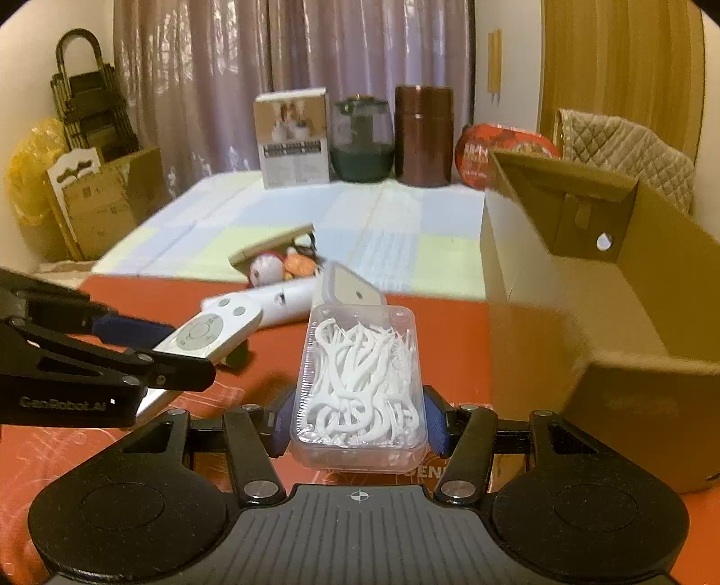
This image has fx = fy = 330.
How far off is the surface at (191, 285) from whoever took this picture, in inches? About 14.5 in from the camera.
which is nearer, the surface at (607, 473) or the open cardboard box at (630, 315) That's the surface at (607, 473).
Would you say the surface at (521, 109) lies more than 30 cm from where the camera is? yep
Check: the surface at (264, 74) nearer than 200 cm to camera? yep
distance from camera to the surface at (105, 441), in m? Around 0.197 m.
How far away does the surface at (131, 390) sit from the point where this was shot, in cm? It's about 9.9 cm away.
